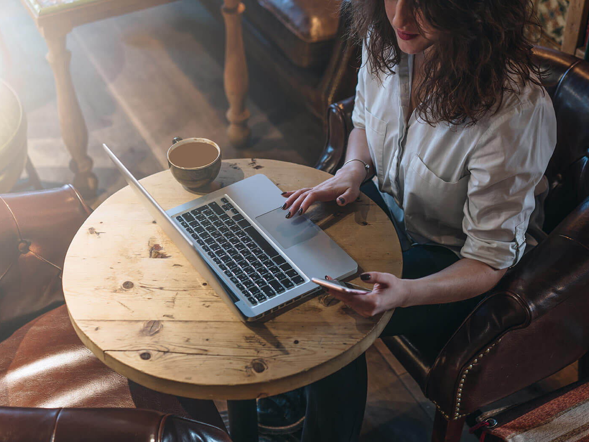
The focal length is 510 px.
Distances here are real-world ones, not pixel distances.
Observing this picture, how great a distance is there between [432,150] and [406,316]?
0.37 metres

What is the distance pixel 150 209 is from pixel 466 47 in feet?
2.26

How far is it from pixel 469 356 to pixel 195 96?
2232 mm

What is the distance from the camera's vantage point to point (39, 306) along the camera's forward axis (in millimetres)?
1253

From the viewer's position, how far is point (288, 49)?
2.30m

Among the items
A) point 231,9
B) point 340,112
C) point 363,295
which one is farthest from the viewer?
point 231,9

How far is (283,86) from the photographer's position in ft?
8.93

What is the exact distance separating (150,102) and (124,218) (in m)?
1.84

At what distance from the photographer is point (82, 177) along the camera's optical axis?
232 centimetres

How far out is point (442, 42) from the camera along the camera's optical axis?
0.99m

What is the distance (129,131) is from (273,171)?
63.5 inches

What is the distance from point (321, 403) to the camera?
3.89 ft

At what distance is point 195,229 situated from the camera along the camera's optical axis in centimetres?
111

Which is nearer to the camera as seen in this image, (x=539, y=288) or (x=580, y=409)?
(x=539, y=288)

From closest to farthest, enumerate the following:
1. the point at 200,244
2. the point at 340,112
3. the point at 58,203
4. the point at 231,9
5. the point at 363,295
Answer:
the point at 363,295 < the point at 200,244 < the point at 58,203 < the point at 340,112 < the point at 231,9

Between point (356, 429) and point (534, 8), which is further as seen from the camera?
point (356, 429)

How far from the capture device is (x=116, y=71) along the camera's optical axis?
3.06 m

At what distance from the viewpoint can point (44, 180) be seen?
2.39 metres

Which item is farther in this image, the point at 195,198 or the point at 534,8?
the point at 195,198

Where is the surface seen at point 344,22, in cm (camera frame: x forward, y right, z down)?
(195, 19, -75)

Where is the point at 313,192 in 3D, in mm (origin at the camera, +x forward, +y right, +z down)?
(1155, 42, -63)

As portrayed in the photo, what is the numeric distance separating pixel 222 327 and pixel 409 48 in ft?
2.17

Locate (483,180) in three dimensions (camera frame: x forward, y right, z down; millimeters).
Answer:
(1022, 377, -80)
